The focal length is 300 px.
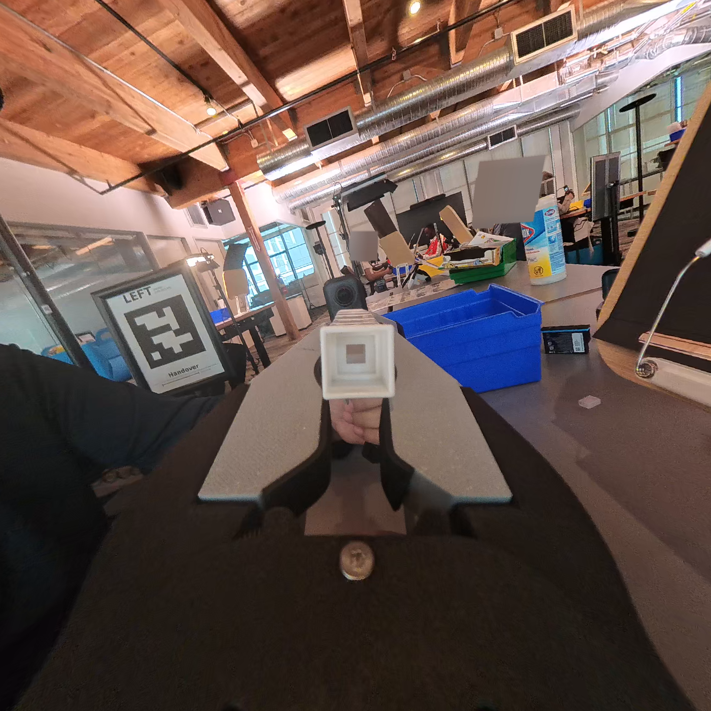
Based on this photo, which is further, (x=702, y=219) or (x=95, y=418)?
(x=95, y=418)

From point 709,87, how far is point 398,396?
320mm

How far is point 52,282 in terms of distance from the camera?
3478mm

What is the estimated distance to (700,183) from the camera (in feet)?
0.636

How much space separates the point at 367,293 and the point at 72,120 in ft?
12.381

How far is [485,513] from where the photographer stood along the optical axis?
2.39 inches

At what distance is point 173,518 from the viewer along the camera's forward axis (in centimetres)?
5.9

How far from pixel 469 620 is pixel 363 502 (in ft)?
0.849

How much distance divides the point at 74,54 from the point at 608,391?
4.498m

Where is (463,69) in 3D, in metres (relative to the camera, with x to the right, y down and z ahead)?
(1.360, -3.587, 3.745)

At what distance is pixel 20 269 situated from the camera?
1077mm

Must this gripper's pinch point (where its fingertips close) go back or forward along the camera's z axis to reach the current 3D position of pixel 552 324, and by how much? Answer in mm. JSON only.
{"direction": "forward", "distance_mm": 384}

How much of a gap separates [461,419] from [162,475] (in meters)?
0.075

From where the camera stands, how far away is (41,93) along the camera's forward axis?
9.259 ft

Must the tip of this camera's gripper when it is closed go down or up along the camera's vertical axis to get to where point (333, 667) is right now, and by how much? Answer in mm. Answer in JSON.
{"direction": "down", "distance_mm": 55}

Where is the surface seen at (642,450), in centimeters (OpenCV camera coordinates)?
(23.1, 7.6, 24.0)

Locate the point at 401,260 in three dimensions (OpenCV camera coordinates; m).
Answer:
(0.310, -0.642, 2.008)

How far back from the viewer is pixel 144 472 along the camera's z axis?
42.1cm

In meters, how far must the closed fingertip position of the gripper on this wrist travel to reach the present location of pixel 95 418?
0.416

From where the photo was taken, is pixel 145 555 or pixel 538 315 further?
pixel 538 315

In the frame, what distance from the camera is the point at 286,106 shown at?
3509 mm

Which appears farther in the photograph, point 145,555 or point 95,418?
point 95,418

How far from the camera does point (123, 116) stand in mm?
3009

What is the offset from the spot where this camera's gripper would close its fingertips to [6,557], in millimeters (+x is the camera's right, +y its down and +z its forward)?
(-337, 209, 136)

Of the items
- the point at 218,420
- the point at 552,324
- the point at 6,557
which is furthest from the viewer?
the point at 552,324

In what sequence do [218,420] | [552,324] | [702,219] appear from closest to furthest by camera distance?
[218,420], [702,219], [552,324]

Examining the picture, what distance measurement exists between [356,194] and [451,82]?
3566 millimetres
